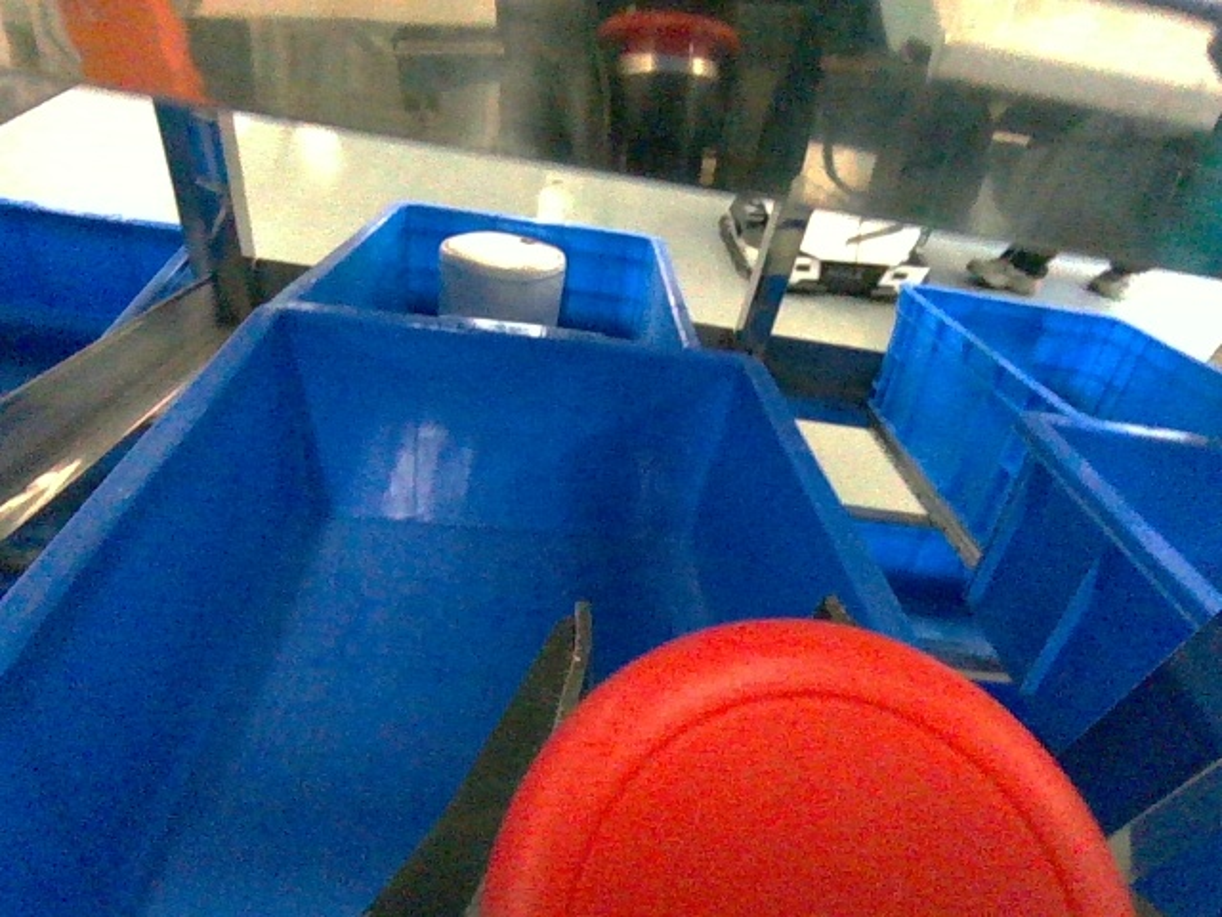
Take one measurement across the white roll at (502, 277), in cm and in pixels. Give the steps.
Actual span ≈ 13.6 cm
Edges: (440, 271), (563, 283)
Span in the image = √((563 − 440)² + (283 − 271)²) = 124 px
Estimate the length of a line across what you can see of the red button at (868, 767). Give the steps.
Actual span ≈ 5.1 cm
Edges: (529, 767), (1060, 767)
Span in the image = 1060 − 529 = 531 px
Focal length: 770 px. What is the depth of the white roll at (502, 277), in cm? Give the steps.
Distance = focal length × actual span / span in the image = 770 × 13.6 / 124 = 84.5 cm
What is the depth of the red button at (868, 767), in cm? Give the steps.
Distance = focal length × actual span / span in the image = 770 × 5.1 / 531 = 7.4 cm
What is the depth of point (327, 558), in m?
0.563
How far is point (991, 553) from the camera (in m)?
0.616
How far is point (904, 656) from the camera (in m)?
0.083
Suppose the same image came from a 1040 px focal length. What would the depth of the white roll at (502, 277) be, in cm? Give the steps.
Distance = focal length × actual span / span in the image = 1040 × 13.6 / 124 = 114.1 cm
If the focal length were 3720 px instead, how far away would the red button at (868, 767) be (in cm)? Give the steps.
Distance = focal length × actual span / span in the image = 3720 × 5.1 / 531 = 35.7 cm
